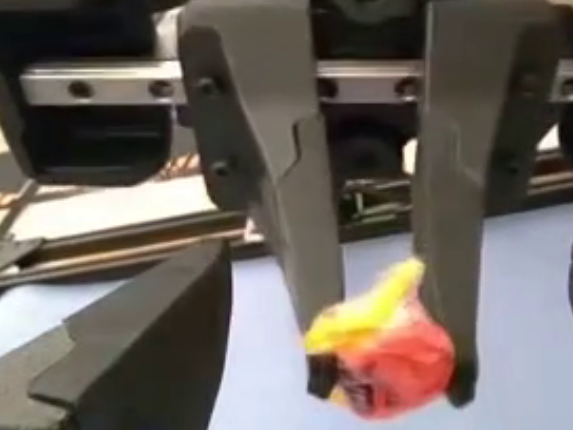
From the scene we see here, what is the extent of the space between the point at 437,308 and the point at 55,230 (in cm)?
73.8

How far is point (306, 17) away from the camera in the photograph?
0.458ft

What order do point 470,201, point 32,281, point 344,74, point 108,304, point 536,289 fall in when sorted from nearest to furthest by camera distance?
point 108,304 → point 470,201 → point 344,74 → point 536,289 → point 32,281

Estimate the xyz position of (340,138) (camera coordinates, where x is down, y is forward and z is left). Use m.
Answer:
(-0.021, 0.186, -0.015)

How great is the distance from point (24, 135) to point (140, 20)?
0.136ft

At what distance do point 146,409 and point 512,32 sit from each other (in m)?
0.102

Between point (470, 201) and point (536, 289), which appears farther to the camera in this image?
point (536, 289)

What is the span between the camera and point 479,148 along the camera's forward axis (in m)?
0.129

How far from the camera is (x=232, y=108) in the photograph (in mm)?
153

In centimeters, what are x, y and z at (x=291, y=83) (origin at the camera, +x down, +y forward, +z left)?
(-2.7, 13.9, -0.1)

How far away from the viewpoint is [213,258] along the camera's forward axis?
0.098m

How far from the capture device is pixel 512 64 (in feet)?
0.457

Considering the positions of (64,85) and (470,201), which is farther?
(64,85)

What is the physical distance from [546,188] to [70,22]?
1.755 ft

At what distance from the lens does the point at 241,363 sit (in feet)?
1.829

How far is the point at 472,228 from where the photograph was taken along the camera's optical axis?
120mm

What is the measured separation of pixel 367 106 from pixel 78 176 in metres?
0.081

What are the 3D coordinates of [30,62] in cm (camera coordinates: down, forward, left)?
(-3.8, 17.0, 6.3)

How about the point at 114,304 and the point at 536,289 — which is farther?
the point at 536,289

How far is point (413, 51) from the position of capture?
164 millimetres

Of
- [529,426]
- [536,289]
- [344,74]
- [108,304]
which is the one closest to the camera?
[108,304]

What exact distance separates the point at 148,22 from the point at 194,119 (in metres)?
0.032

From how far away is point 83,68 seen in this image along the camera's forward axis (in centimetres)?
16.9
